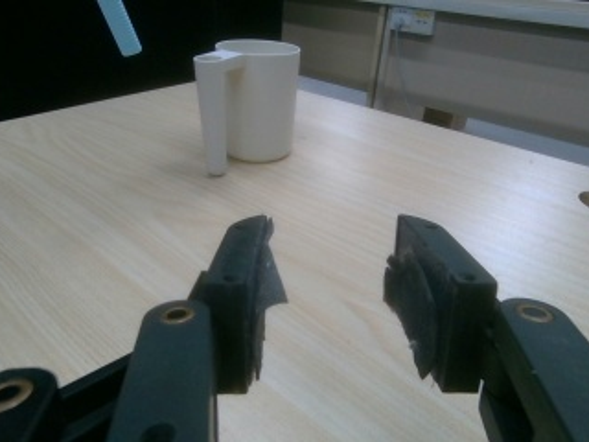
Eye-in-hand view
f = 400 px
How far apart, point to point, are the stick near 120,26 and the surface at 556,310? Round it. ~26 cm
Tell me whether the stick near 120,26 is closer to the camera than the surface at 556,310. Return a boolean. false
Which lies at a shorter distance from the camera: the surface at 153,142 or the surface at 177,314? the surface at 177,314
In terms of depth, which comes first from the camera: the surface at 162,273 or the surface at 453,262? the surface at 453,262
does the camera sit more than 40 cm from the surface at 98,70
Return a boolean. true
